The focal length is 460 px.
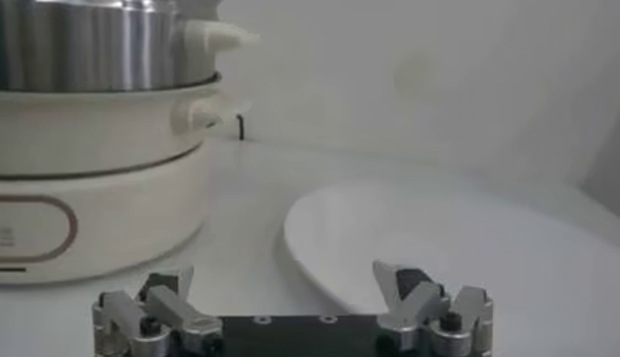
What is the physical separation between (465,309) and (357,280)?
0.21 m

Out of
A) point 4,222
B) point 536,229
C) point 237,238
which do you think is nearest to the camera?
point 4,222

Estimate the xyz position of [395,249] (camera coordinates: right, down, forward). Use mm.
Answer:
(80, 68, 448)

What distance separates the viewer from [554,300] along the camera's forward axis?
396mm

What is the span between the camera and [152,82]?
0.31 m

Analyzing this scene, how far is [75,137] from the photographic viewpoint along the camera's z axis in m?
0.29

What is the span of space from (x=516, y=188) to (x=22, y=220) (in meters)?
0.64

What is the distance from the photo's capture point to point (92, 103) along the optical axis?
0.28m

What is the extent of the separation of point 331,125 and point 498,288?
41.7 cm

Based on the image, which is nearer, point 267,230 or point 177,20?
point 177,20

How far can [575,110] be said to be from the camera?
72.7 centimetres

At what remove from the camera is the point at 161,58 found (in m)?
0.31

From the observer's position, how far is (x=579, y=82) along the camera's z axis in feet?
2.34

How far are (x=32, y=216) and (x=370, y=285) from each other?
25.8 cm

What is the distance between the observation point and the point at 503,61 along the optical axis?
713mm

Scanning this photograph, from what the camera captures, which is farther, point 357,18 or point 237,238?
point 357,18

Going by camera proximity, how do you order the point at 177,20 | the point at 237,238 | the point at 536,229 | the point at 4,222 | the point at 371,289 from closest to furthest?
the point at 4,222 < the point at 177,20 < the point at 371,289 < the point at 237,238 < the point at 536,229

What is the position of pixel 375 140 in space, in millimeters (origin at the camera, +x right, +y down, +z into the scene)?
(106, -63, 764)

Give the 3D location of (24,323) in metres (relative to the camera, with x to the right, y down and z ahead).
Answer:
(-0.192, 0.097, 0.289)

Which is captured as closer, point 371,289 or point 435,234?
point 371,289

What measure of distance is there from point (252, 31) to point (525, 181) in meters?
0.49

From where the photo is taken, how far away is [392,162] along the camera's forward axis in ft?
2.44

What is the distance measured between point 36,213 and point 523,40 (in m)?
0.69
